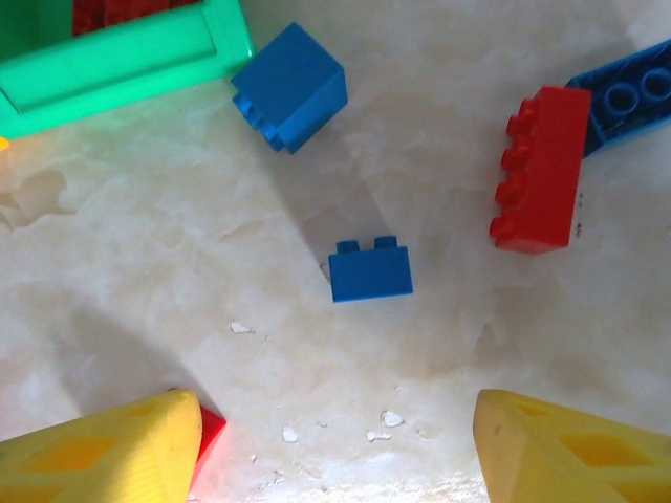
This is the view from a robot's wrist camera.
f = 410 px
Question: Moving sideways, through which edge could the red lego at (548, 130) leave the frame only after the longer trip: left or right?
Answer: left

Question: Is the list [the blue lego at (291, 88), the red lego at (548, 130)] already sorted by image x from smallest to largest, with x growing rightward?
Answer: yes

